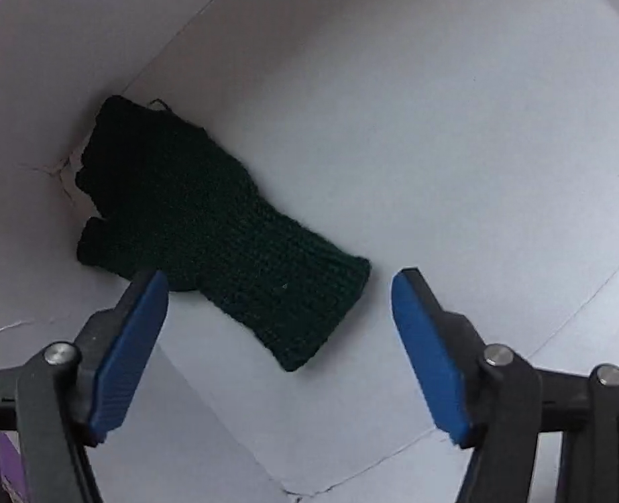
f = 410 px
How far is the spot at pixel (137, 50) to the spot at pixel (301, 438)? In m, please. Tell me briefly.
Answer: About 0.220 meters apart.
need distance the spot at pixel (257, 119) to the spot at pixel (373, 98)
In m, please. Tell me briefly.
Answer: Best guess: 0.055 meters.
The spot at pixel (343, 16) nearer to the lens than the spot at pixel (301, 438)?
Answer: Yes
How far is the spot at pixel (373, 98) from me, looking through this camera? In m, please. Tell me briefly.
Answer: Roughly 0.173 meters from the viewpoint.
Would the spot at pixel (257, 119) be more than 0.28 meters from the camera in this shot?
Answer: No
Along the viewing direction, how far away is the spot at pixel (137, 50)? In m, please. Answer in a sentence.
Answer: I'd say 0.187 meters.
